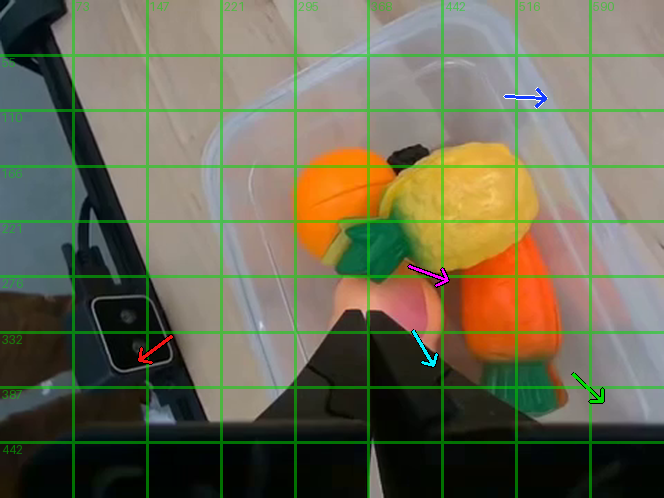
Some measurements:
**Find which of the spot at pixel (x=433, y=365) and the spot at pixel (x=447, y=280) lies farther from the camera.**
spot at pixel (x=447, y=280)

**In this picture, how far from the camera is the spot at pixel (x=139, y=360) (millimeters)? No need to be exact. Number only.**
235

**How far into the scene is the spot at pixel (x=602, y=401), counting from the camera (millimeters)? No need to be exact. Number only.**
200

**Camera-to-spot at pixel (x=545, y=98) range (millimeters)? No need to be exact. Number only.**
146

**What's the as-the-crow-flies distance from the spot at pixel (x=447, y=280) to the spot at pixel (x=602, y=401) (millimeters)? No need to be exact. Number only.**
87

